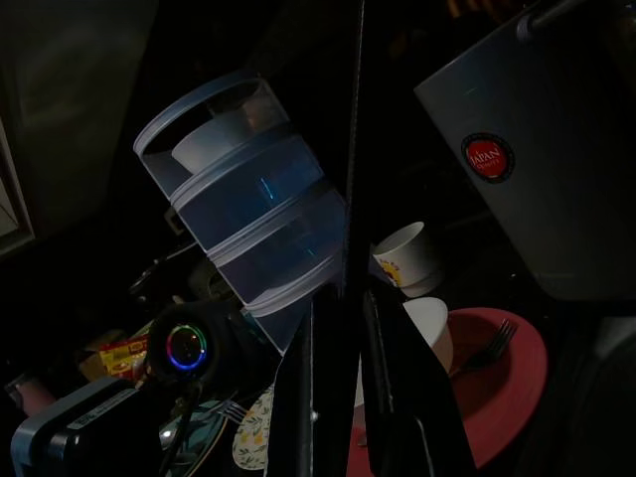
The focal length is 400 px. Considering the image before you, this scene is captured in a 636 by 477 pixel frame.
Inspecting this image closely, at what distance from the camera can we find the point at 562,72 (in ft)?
0.966

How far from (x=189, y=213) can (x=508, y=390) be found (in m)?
0.455

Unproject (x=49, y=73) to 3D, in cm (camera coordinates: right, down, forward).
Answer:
(-45.7, -26.0, 68.3)

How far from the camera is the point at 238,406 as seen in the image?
1.797 feet

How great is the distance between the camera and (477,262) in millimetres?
560

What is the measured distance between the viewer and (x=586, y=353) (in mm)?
337

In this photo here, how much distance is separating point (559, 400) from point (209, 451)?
0.398 meters

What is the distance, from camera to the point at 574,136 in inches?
11.92

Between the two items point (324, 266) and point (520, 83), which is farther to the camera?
point (324, 266)

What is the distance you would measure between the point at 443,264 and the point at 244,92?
0.383 meters

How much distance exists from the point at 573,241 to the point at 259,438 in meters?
0.375

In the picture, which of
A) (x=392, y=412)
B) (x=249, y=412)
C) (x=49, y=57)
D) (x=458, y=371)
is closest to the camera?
(x=392, y=412)

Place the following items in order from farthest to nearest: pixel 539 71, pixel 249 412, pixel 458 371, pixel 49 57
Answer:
pixel 49 57 → pixel 249 412 → pixel 458 371 → pixel 539 71

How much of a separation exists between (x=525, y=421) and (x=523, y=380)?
4.4cm

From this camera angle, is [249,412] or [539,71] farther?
[249,412]

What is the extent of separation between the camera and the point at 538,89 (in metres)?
0.297

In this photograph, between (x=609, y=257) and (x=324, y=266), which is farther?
(x=324, y=266)

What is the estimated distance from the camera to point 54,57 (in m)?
0.655

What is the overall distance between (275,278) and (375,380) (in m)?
0.505

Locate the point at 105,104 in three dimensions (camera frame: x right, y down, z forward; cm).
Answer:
(-43.9, -25.1, 83.2)

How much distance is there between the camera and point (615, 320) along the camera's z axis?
343mm

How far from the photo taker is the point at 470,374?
371 mm

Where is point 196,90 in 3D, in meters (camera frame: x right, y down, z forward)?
(-0.161, -0.180, 0.535)
